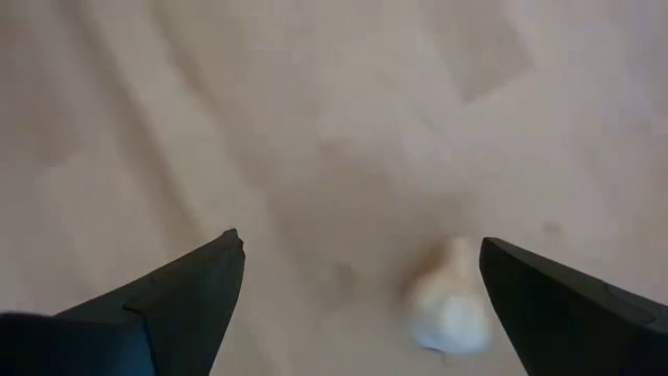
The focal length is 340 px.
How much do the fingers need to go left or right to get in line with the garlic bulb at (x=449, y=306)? right: 4.9 cm
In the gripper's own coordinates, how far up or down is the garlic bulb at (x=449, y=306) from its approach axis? down: 6.3 cm
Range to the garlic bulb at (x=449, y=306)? approximately 17.6 cm
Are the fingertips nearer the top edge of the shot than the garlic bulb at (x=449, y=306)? yes
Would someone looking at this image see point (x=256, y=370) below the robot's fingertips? yes
